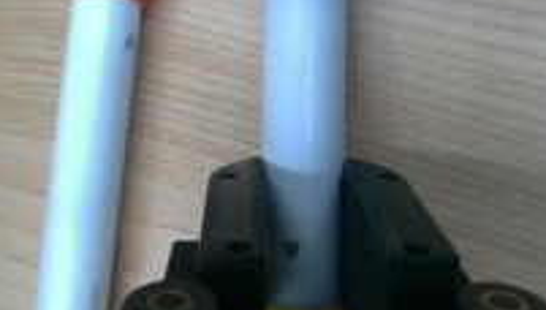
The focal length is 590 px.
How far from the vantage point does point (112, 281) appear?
0.128 meters

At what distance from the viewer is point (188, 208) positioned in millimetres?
125

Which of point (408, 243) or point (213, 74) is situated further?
point (213, 74)

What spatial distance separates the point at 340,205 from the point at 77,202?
5.5cm

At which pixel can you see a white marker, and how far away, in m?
(82,186), 0.117 m

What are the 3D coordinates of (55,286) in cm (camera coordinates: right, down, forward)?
(-4.4, 2.7, 11.6)

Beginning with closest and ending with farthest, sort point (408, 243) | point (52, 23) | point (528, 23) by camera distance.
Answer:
point (408, 243) < point (528, 23) < point (52, 23)

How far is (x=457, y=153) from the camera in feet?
0.372

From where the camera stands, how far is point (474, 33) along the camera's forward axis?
115 millimetres

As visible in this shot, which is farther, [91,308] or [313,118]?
[91,308]

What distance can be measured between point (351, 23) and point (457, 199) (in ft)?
0.133

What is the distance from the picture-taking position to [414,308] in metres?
0.072

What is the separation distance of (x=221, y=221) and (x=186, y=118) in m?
0.052

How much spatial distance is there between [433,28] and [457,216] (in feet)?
0.119

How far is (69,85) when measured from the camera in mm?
119

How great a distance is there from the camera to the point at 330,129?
0.093 meters

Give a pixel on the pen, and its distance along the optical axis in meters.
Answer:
(302, 63), 0.092 meters

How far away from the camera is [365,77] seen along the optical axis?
11.9cm

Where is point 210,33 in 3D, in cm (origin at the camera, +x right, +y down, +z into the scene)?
(-1.4, -2.6, 12.8)
